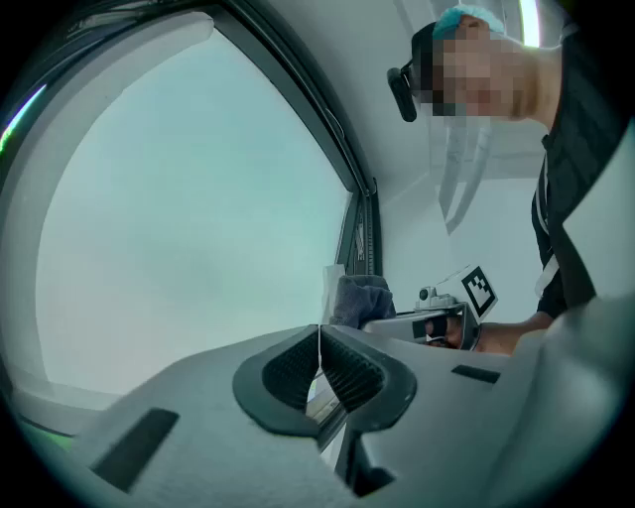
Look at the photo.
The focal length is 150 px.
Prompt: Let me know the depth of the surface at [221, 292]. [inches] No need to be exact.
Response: Roughly 9 inches from the viewpoint.

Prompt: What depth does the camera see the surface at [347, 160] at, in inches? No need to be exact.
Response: That's 19 inches.

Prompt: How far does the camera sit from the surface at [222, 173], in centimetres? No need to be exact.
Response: Approximately 22 centimetres.

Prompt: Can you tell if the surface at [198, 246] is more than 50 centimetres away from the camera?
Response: Nope

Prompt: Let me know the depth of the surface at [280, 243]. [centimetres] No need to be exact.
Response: 35 centimetres from the camera.

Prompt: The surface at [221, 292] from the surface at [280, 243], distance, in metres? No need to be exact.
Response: Around 0.17 metres.

